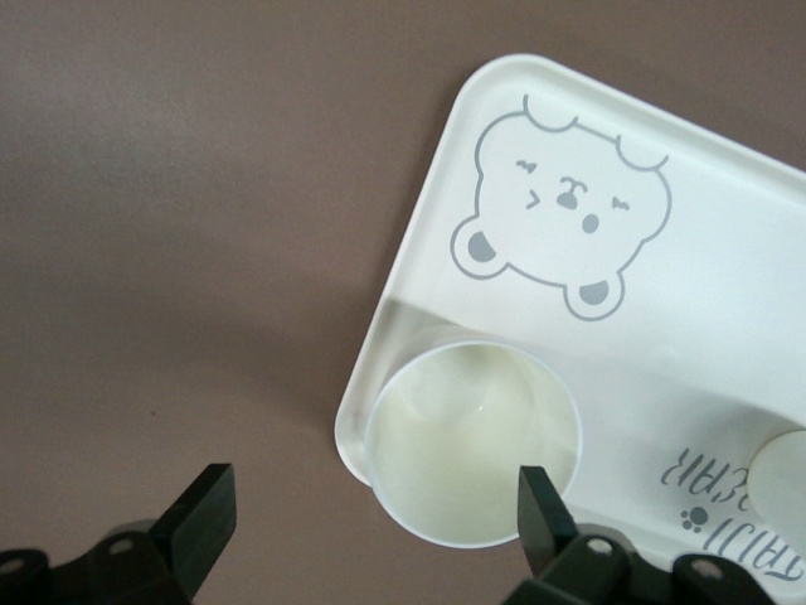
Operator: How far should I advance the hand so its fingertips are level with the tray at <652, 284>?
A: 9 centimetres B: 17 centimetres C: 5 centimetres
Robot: A
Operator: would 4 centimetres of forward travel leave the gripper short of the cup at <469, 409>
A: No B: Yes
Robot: B
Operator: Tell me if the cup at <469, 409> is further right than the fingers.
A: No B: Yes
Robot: B
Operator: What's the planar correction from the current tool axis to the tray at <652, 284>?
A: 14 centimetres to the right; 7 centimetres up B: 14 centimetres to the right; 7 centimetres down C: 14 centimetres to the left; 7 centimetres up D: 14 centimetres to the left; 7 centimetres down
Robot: A
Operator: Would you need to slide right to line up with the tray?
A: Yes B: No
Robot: A
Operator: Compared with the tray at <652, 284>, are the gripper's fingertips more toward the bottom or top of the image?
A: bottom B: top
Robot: A
